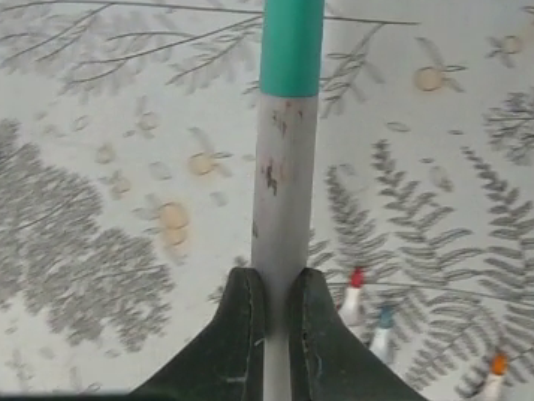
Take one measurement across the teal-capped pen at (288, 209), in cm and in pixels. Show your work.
Real size ≈ 1.2 cm
Opposite edges: (254, 208), (309, 211)
Size in the image = √((309 − 254)² + (211 − 208)²) = 55 px
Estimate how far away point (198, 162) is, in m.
0.244
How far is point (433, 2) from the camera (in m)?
0.211
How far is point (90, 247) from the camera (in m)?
0.264
